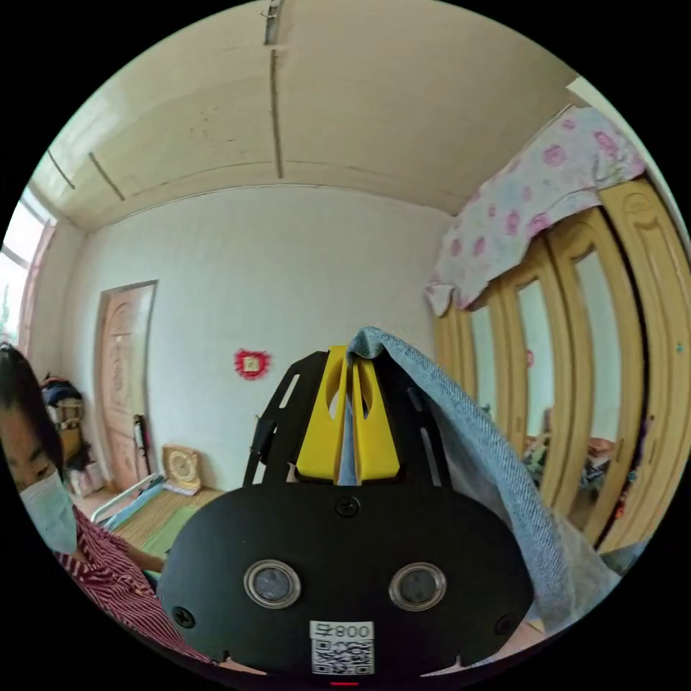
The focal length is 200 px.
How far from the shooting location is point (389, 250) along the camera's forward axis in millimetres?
1364

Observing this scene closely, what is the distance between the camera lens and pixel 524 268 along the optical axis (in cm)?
64.7

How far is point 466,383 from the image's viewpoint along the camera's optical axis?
101.9 cm

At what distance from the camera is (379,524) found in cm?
4.1

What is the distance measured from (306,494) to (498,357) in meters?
1.09

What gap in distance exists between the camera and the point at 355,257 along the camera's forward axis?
132.6 centimetres

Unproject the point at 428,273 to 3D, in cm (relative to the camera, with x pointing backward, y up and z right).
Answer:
(-139.1, 58.6, 59.0)

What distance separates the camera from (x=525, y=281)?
658 millimetres

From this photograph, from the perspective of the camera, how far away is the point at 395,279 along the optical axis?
4.410ft

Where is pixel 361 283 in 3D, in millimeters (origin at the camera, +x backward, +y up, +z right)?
(-1311, 450, 79)

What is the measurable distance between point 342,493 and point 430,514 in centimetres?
2.5

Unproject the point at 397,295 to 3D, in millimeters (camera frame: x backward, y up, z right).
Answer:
(-1332, 382, 326)

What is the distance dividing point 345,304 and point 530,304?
40.61 inches

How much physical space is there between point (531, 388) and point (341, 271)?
50.33 inches

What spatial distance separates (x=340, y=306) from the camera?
4.208ft

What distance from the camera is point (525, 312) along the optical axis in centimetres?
70.2

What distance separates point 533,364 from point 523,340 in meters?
0.12
